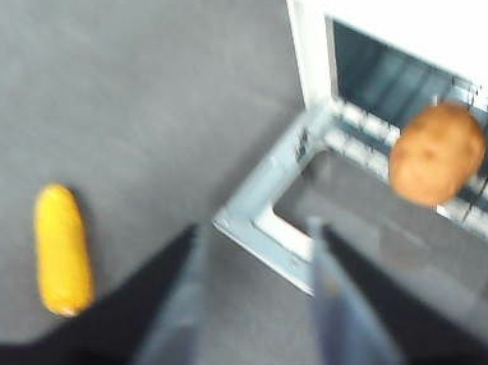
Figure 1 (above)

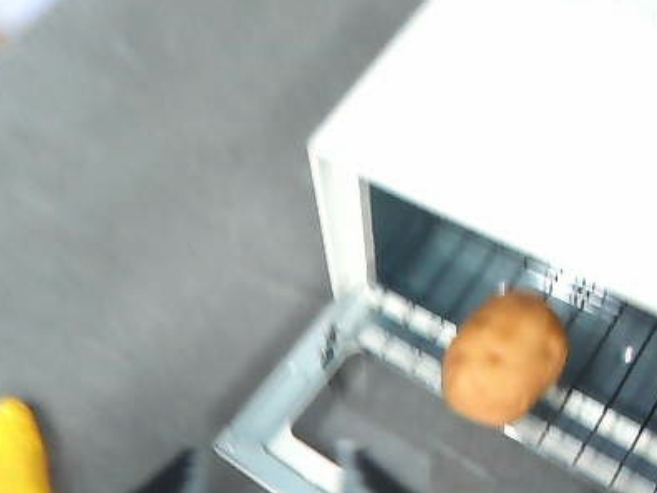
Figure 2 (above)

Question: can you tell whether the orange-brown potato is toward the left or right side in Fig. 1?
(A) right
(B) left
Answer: (A)

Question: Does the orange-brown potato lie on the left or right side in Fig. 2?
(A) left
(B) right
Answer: (B)

